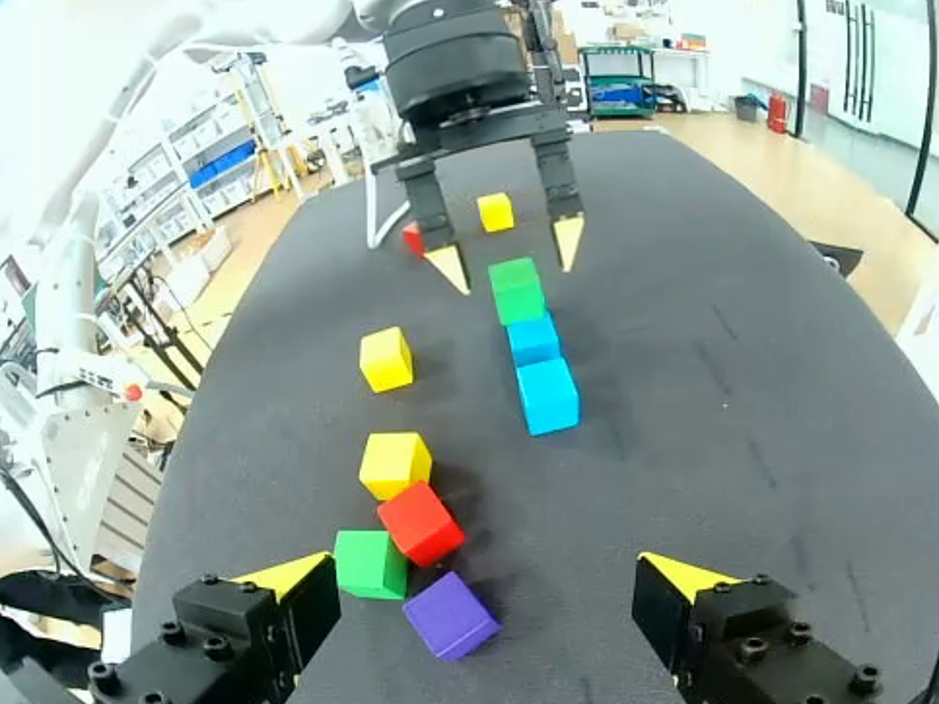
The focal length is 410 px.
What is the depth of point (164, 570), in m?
0.23
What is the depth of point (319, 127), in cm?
162.5
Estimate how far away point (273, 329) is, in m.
0.38
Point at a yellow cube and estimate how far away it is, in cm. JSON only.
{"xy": [393, 465], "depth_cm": 21.5}
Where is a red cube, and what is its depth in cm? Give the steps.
Location: (417, 524)
Edges: (395, 542), (446, 508)
Apparent span = √((446 - 395)² + (542 - 508)²) = 61 px
Physical span ≈ 3.0 cm
Depth = focal length · physical span / apparent span = 410 · 3.0 / 61 = 20.2 cm
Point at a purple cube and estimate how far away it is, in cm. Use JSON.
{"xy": [448, 617], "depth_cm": 16.3}
